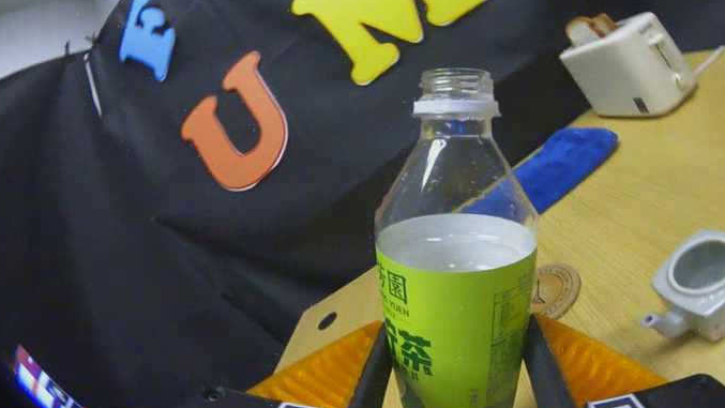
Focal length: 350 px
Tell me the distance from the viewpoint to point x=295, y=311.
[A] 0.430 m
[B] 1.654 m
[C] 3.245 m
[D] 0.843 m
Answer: [D]
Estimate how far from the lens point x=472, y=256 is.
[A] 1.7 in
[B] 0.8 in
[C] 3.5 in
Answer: [C]
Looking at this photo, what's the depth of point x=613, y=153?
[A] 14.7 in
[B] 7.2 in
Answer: [A]
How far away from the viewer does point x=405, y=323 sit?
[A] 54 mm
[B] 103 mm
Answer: [B]
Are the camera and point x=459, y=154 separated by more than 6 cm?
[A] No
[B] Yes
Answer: [B]
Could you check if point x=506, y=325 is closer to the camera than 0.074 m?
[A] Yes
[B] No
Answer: [B]
